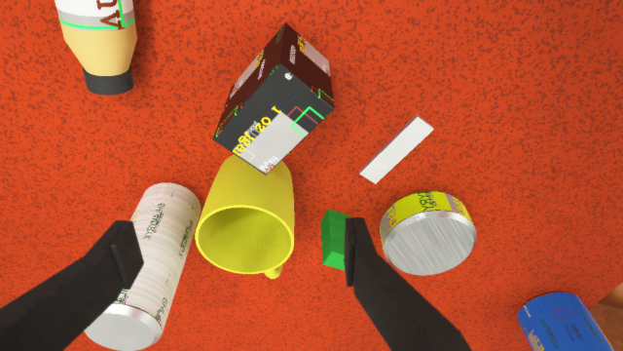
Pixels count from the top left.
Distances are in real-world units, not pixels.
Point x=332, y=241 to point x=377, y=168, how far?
7 cm
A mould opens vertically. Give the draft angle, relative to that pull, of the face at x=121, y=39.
34°
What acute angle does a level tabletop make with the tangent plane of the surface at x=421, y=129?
0°
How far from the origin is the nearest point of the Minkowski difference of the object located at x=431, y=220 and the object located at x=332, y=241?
3 cm
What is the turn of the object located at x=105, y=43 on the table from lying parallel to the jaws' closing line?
82°
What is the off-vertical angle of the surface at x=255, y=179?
2°
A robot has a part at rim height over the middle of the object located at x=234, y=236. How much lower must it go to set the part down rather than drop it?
7 cm
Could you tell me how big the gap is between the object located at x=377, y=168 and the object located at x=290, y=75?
8 cm
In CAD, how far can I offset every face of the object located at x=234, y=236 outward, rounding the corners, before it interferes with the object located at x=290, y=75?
3 cm
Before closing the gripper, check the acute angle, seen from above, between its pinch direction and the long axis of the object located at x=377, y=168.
53°
